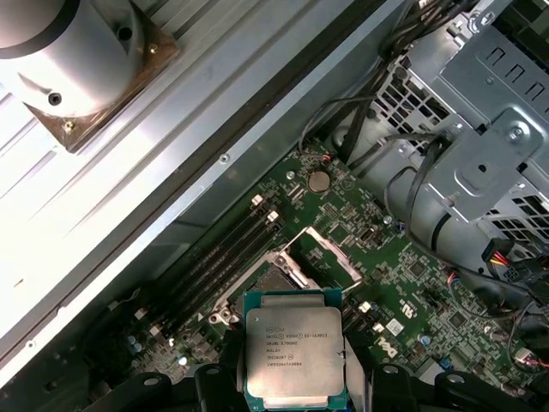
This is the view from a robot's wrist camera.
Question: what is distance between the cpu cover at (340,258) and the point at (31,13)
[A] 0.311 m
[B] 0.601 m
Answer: [A] 0.311 m

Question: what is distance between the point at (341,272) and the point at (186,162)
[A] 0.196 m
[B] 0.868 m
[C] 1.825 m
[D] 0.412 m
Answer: [A] 0.196 m

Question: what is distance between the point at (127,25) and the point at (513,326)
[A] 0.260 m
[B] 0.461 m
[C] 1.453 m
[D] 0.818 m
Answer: [B] 0.461 m

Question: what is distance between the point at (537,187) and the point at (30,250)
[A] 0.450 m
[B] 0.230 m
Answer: [A] 0.450 m

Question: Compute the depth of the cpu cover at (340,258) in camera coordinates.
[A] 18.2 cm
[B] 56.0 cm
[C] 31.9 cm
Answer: [C] 31.9 cm

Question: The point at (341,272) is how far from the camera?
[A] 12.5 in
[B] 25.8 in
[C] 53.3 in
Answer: [A] 12.5 in

